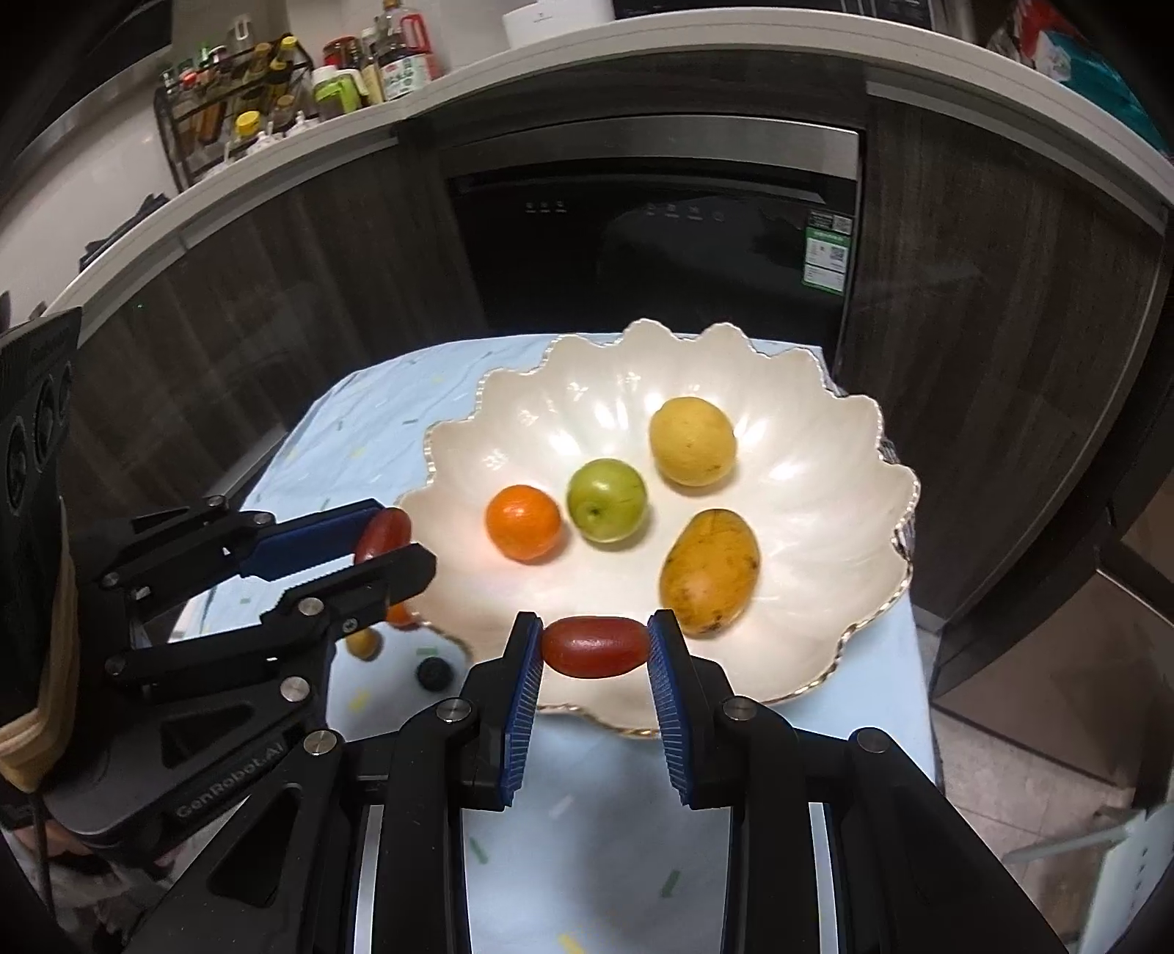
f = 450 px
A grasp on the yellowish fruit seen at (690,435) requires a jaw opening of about fifty-two millimetres.
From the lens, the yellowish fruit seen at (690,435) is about two hundred fifty-six millimetres away.
